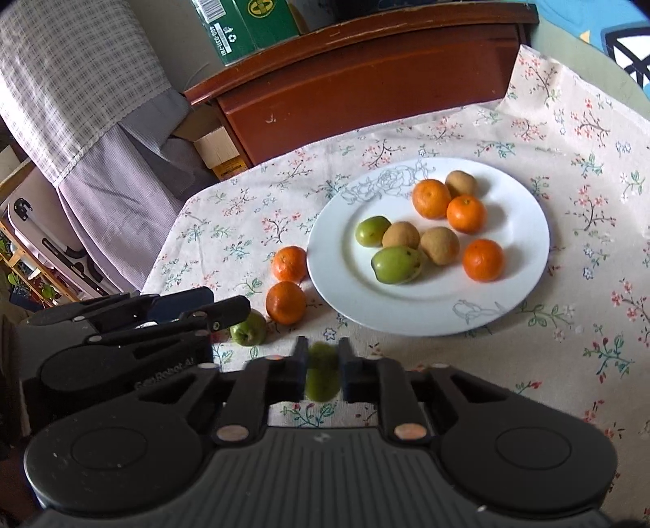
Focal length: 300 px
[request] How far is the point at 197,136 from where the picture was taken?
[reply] around 57.2 cm
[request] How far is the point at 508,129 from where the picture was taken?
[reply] around 29.0 cm
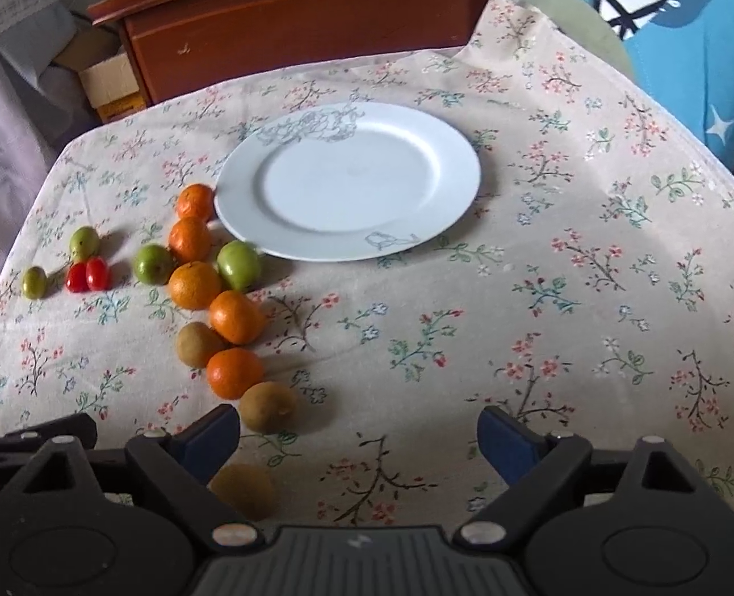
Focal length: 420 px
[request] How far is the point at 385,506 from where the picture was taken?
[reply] around 17.9 cm
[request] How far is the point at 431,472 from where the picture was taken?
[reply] around 18.7 cm
